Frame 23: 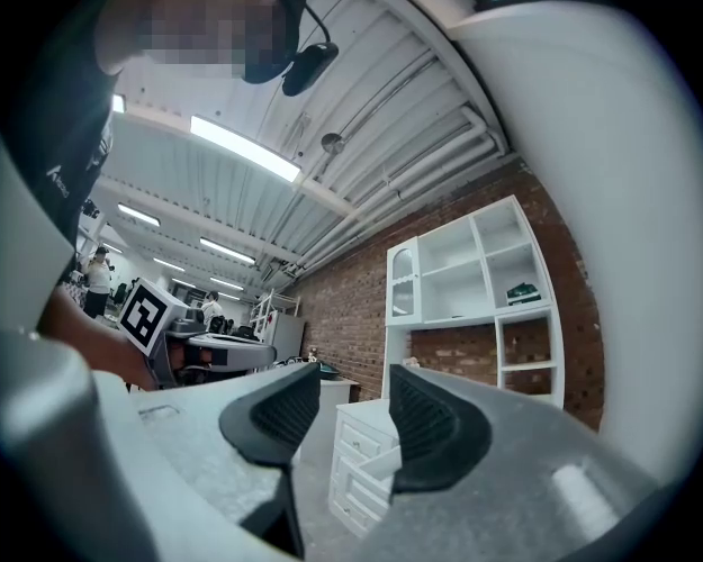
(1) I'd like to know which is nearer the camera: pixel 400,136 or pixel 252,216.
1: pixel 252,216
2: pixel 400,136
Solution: 2
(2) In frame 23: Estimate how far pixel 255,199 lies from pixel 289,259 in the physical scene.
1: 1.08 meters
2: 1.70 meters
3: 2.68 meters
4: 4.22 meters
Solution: 2
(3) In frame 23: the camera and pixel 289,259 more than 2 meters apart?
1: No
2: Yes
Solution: 2
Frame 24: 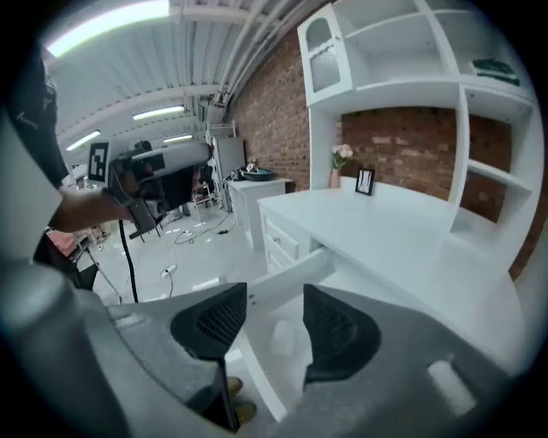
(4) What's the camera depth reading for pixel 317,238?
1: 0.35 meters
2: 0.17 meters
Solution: 1
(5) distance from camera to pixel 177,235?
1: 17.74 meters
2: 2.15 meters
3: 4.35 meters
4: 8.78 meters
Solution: 2
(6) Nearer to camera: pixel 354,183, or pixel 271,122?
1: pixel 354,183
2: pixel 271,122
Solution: 1
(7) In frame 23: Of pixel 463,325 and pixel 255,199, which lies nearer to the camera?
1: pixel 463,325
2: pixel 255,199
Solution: 1
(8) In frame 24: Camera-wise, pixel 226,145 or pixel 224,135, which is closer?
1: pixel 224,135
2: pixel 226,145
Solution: 2
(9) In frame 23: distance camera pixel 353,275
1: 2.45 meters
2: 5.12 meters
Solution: 1
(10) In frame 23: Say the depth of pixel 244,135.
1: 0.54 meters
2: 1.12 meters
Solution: 2
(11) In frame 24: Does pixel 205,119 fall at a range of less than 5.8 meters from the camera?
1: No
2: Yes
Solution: 2
